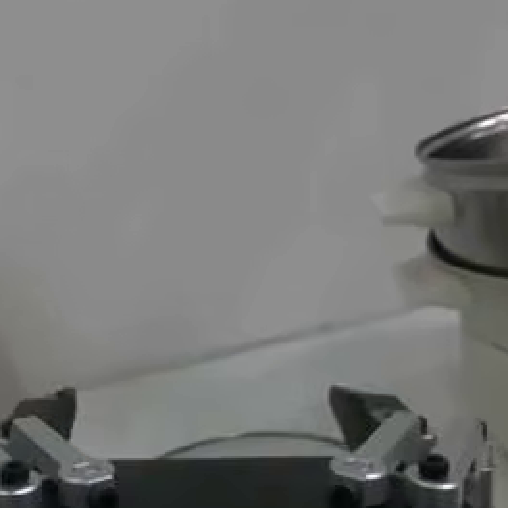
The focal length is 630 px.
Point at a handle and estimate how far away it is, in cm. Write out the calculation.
Position in the image: (416, 206)
Edges: (374, 203), (453, 203)
Span in pixels = 453 - 374 = 79 px
True span ≈ 5.4 cm
Distance from the camera = focal length * true span / span in pixels = 630 * 5.4 / 79 = 43.1 cm
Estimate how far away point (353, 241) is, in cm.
72.6
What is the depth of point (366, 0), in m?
0.663
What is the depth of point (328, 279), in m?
0.739
